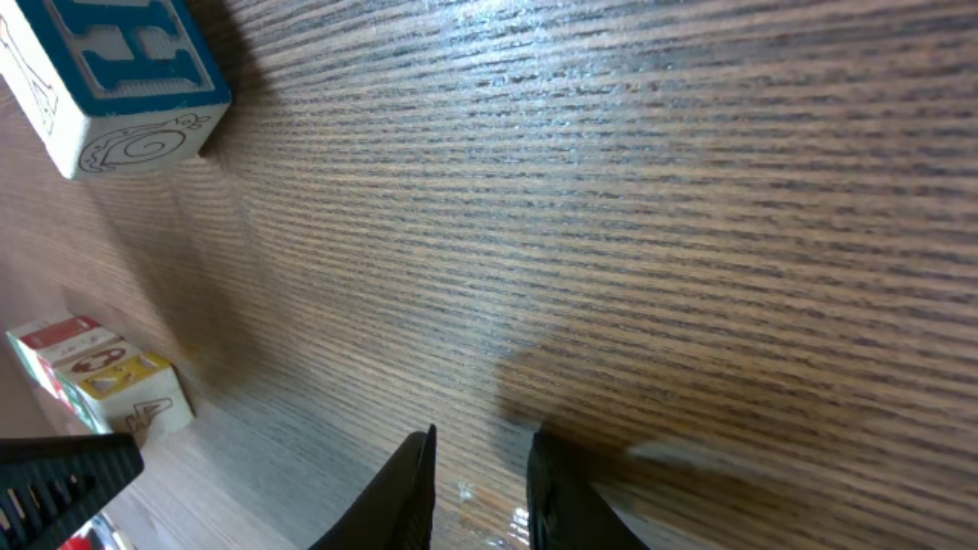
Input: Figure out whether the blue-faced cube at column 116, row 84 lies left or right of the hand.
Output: Left
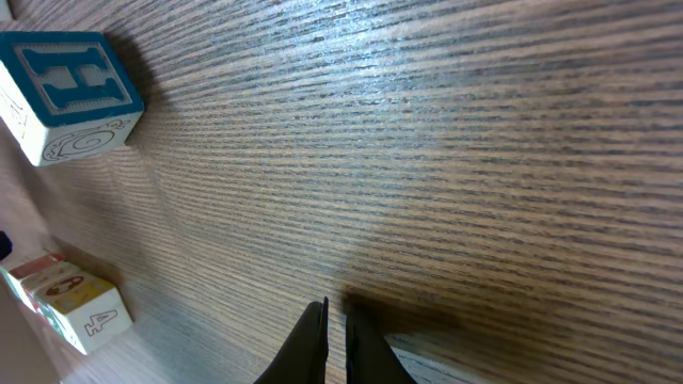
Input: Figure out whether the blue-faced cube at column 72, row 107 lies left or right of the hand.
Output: Left
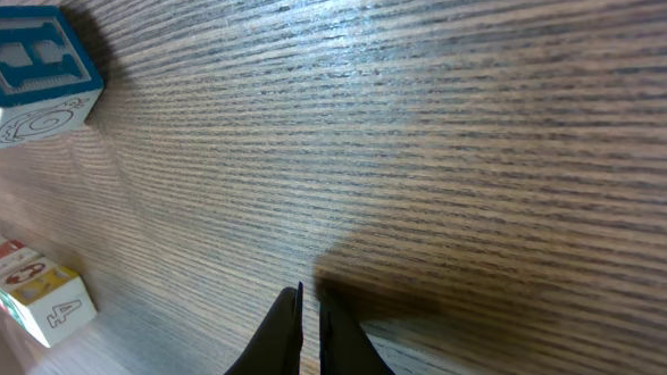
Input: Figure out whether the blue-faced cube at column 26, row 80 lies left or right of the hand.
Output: Left
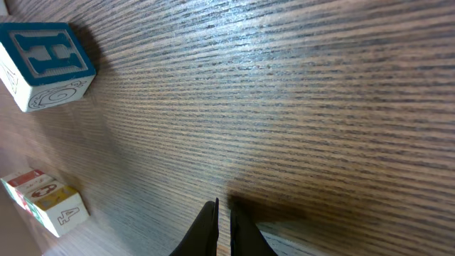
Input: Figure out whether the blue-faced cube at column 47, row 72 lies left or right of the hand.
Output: Left
